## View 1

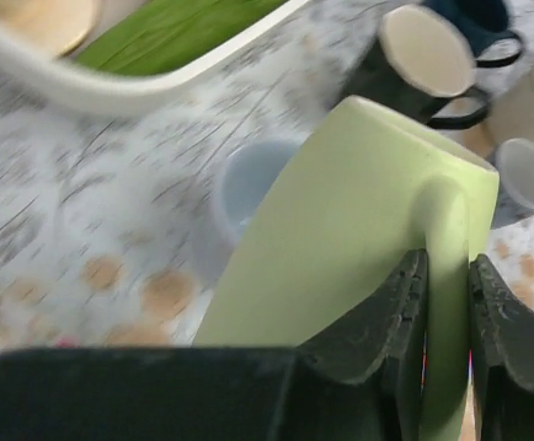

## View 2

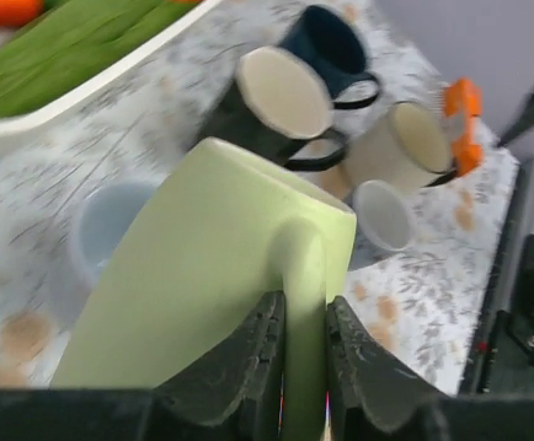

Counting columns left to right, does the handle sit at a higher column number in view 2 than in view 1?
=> No.
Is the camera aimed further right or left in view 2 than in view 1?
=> Right.
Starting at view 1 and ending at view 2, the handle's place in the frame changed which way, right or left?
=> Left.
